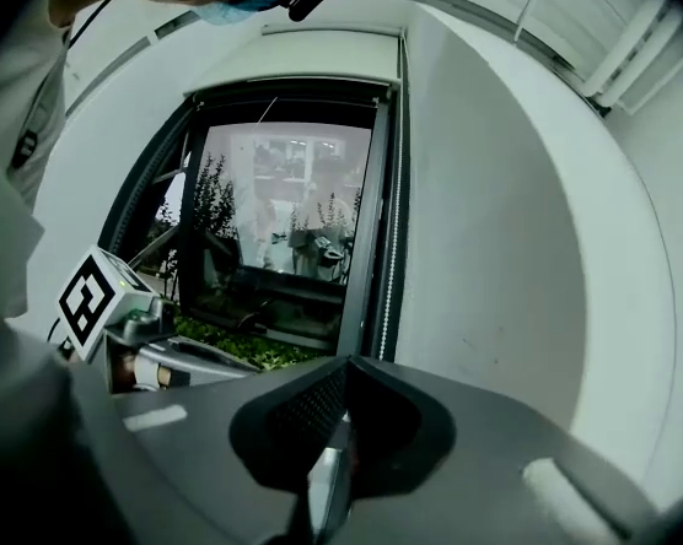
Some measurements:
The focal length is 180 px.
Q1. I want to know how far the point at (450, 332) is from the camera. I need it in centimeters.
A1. 11.9 cm

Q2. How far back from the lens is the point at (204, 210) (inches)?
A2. 21.8 in

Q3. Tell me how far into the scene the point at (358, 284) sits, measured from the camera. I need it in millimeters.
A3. 303 mm

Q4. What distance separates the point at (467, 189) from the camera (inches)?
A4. 4.6 in

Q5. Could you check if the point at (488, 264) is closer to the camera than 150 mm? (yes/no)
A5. yes

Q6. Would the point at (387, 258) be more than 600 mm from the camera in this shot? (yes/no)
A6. no

